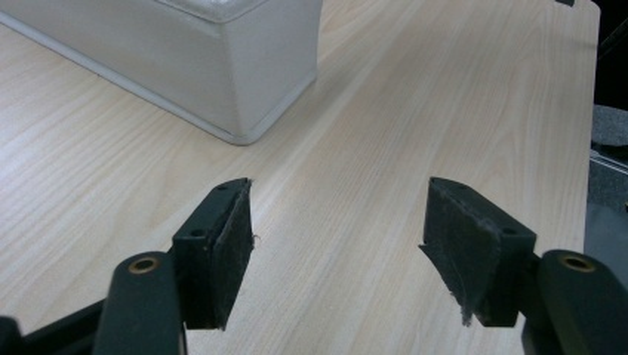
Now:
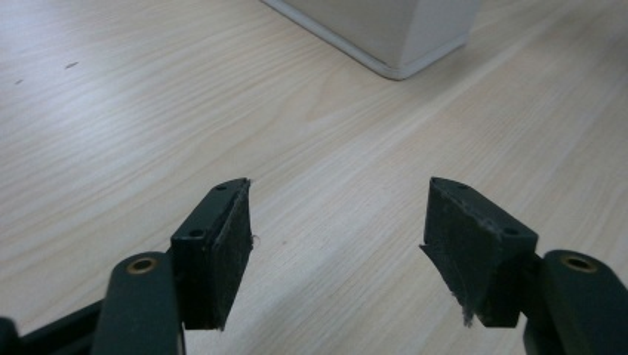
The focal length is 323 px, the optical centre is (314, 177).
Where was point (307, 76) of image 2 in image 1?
[146, 164]
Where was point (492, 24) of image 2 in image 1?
[343, 46]
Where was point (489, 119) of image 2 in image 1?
[344, 169]
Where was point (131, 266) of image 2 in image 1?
on the gripper
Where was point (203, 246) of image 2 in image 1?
on the gripper
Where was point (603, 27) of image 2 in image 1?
[443, 29]
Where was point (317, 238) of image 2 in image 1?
out of view
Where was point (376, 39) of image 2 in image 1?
[212, 111]
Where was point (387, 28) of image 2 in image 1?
[216, 103]
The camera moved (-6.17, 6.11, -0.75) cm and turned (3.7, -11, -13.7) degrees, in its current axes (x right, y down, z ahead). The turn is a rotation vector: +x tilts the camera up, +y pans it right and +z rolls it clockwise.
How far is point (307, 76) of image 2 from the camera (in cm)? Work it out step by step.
Same point in image 1: (146, 164)
Lens distortion: small
Corrected for the turn = (146, 164) rotated by (-3.7, 11, 13.7) degrees = (223, 156)
Shift in x = 223 − 307 = -84 px
Pixels from centre = 223 − 314 = -91 px
Depth = (focal length × move right − pixels from centre × move ahead) ÷ shift = (323 × (-6.17) − (-91) × (-0.75)) ÷ (-84) = (-1992.91 − 68.25) ÷ (-84) = -2061.16 ÷ (-84) = 24.5 cm
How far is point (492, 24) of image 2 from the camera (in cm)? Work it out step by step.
Same point in image 1: (343, 46)
Lens distortion: small
Corrected for the turn = (343, 46) rotated by (-3.7, 11, 13.7) degrees = (434, 82)
Shift in x = 434 − 492 = -58 px
Pixels from centre = 434 − 314 = 120 px
Depth = (focal length × move right − pixels from centre × move ahead) ÷ shift = (323 × (-6.17) − 120 × (-0.75)) ÷ (-58) = (-1992.91 − (-90)) ÷ (-58) = -1902.91 ÷ (-58) = 32.8 cm
